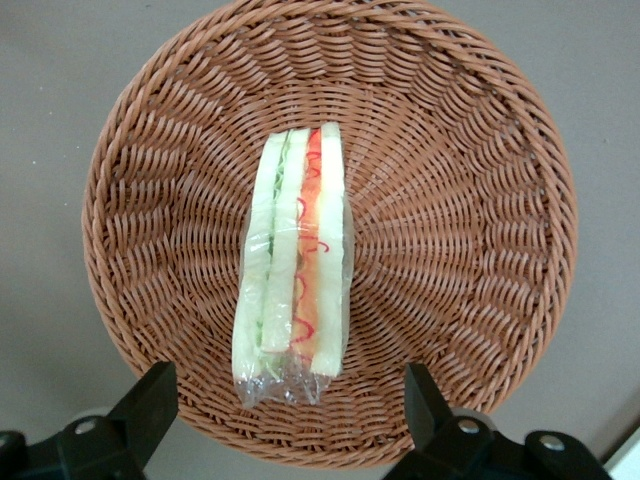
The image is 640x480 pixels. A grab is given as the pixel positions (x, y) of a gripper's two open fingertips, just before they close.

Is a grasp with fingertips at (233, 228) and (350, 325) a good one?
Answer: No

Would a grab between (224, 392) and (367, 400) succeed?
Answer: No

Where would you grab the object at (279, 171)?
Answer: [[218, 277], [368, 277]]

